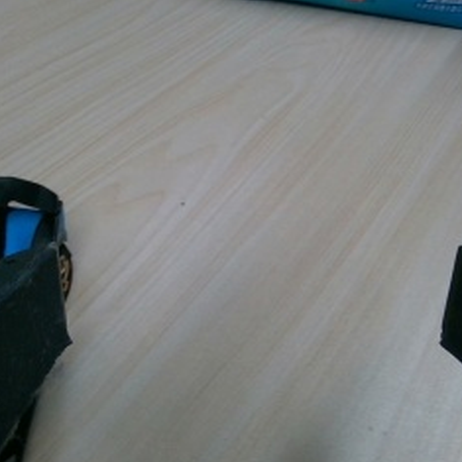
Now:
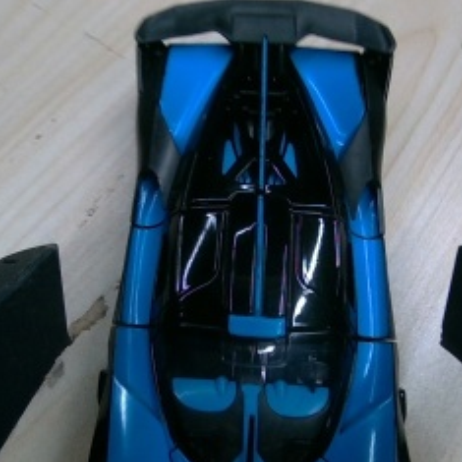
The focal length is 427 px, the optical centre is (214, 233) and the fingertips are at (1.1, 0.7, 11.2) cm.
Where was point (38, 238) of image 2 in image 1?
out of view
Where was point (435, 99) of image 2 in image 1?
[149, 242]
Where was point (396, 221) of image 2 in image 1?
[89, 337]
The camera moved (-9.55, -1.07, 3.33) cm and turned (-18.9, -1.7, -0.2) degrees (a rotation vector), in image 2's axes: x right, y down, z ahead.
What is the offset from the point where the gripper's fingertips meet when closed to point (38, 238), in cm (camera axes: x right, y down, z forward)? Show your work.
In image 1: out of view, so can't triangulate
Estimated depth: about 12.9 cm
Right of the camera = (x - centre x) * depth / focal length = (38 - 214) * 12.9 / 427 = -5.3 cm
Down from the camera = (y - centre y) * depth / focal length = (238 - 233) * 12.9 / 427 = 0.2 cm
Offset = (right, down, depth) - fingertips = (-5.3, 0.2, 12.9) - (1.1, 0.7, 11.2) = (-6.4, -0.5, 1.7) cm
Is that point where the fingertips would close? no
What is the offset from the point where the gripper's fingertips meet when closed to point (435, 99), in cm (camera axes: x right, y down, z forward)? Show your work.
In image 1: (149, 242)
Lens distortion: small
Without the rotation = (149, 242) rotated by (18.9, 1.7, 0.2) degrees = (159, 97)
Shift in x = 159 - 435 = -276 px
Pixels from centre = 159 - 214 = -55 px
Depth = (focal length * move right - pixels from centre * move ahead) / shift = (427 * (-9.55) - (-55) * 3.33) / (-276) = (-4077.85 - (-183.15)) / (-276) = -3894.7 / (-276) = 14.1 cm
Right of the camera = (x - centre x) * depth / focal length = (435 - 214) * 14.1 / 427 = 7.3 cm
Down from the camera = (y - centre y) * depth / focal length = (99 - 233) * 14.1 / 427 = -4.4 cm
Offset = (right, down, depth) - fingertips = (7.3, -4.4, 14.1) - (1.1, 0.7, 11.2) = (6.2, -5.1, 2.9) cm
Is that point where the fingertips would close? no
